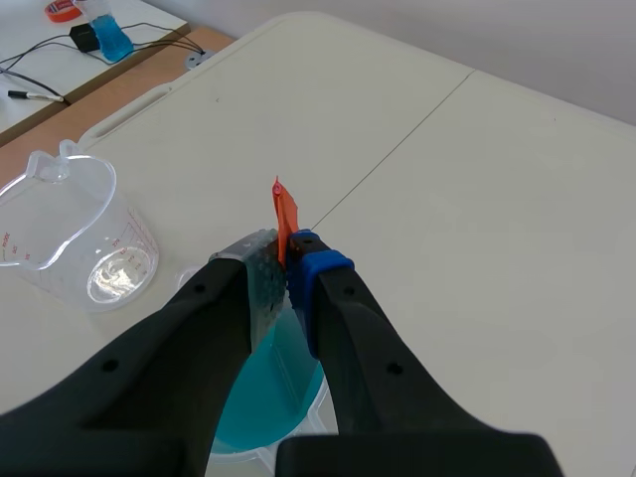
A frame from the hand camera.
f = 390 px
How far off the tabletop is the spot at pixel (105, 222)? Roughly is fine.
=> roughly 0.09 m
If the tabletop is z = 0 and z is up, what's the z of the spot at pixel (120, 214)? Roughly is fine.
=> roughly 0.08 m
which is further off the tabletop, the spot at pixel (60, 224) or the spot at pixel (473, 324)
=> the spot at pixel (60, 224)
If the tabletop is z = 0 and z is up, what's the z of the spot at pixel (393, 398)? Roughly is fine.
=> roughly 0.21 m
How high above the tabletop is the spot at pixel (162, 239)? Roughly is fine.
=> roughly 0.00 m
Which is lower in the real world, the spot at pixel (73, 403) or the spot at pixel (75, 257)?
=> the spot at pixel (75, 257)
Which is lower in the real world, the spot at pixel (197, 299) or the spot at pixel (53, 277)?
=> the spot at pixel (53, 277)
